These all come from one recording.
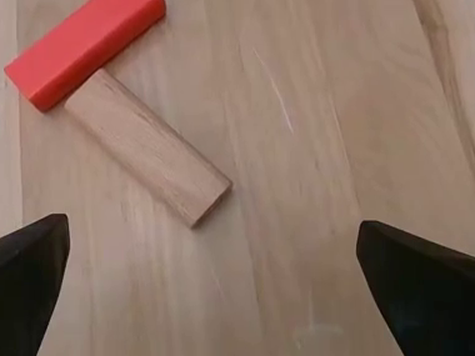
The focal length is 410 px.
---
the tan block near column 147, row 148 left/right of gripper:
left
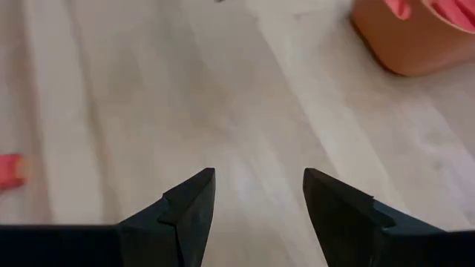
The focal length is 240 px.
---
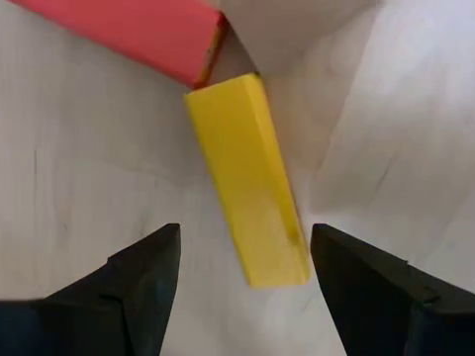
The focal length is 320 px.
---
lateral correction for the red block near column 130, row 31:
left
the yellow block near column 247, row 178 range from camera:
10.2 cm
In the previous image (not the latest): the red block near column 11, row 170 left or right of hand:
left
